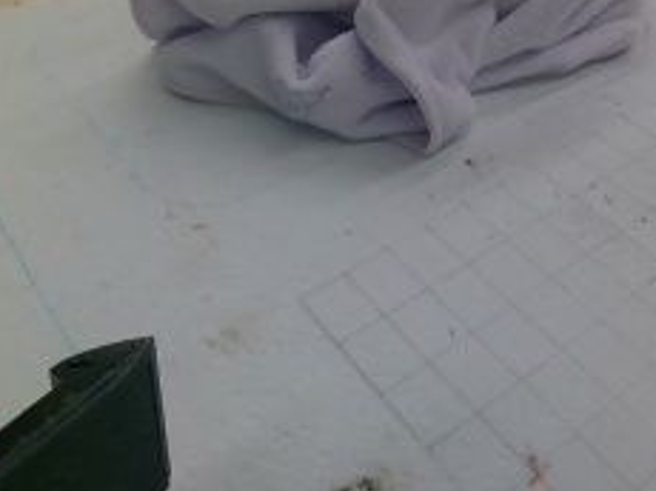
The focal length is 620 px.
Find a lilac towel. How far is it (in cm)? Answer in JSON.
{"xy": [366, 61], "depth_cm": 24.4}
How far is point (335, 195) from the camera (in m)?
0.250
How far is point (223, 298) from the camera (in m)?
0.218
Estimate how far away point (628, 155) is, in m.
0.269
